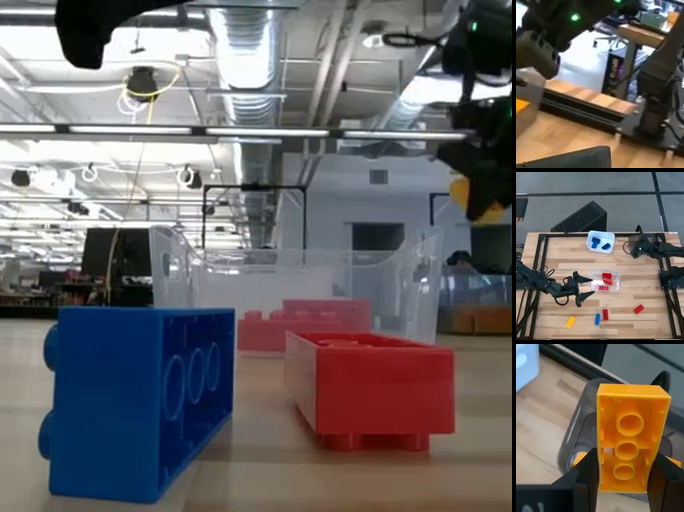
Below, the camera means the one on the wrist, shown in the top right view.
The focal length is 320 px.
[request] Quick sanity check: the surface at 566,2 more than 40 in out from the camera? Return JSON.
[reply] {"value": false}
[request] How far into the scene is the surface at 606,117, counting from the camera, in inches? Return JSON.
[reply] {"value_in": 27.6}
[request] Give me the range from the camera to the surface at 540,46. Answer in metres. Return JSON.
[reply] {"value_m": 0.404}
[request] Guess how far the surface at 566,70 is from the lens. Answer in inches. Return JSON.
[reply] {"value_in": 135.3}
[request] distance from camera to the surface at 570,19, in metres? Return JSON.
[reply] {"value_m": 0.427}
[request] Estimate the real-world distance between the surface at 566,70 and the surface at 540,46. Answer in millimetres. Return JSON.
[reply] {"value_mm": 3043}
